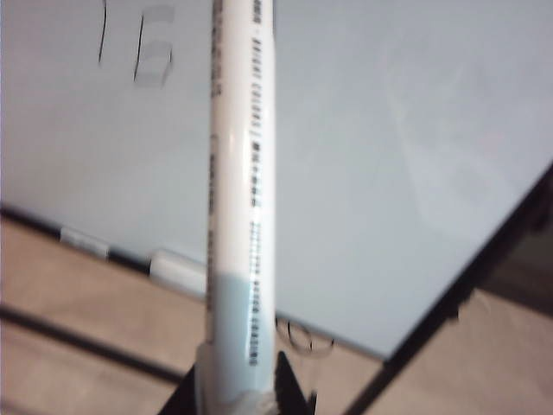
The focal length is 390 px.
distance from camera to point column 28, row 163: 76 centimeters
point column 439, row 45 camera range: 53 centimeters
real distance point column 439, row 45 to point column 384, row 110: 11 centimeters
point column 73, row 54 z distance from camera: 63 centimeters
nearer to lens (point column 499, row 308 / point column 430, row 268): Point column 430, row 268
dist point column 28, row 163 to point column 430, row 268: 79 centimeters
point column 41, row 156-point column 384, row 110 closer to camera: Point column 384, row 110
